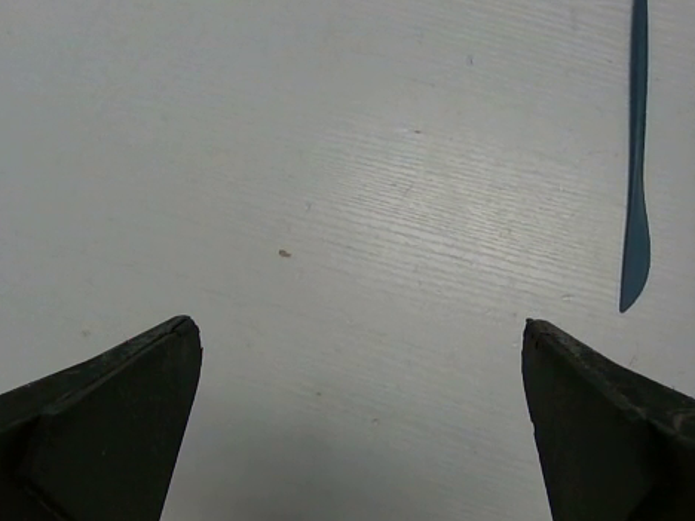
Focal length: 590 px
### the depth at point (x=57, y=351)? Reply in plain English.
The depth is 33.4 centimeters.

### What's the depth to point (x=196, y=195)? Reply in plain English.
It's about 33.6 centimeters away.

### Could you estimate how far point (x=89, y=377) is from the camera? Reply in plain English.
10.3 centimeters from the camera.

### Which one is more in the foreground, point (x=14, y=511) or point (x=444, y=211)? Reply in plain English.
I'd say point (x=14, y=511).

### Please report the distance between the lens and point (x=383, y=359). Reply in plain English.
Looks like 31.7 centimeters.

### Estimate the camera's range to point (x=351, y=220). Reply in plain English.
Estimated at 32.7 centimeters.

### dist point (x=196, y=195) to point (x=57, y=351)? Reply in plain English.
Around 11.7 centimeters, point to point.

